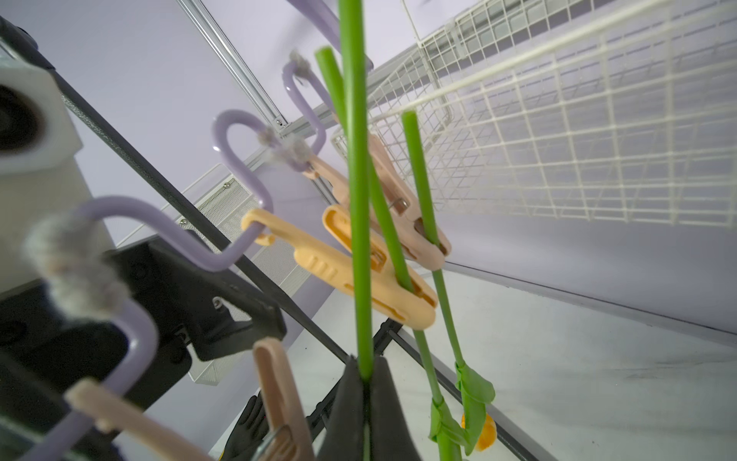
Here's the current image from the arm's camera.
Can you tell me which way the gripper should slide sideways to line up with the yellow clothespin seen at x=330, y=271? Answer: left
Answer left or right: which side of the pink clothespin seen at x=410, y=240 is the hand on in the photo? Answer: left
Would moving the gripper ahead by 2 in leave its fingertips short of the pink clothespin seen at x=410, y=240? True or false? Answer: false
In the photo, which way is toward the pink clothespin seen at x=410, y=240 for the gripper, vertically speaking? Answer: up
